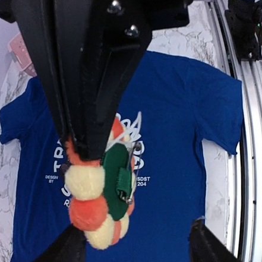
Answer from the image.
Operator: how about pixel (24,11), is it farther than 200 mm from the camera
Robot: no
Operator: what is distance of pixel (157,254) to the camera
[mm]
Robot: 338 mm
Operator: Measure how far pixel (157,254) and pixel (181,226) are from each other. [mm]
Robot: 72 mm
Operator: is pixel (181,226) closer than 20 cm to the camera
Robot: no
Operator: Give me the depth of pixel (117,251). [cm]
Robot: 35.8 cm
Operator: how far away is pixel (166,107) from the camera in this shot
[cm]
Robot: 42.7 cm
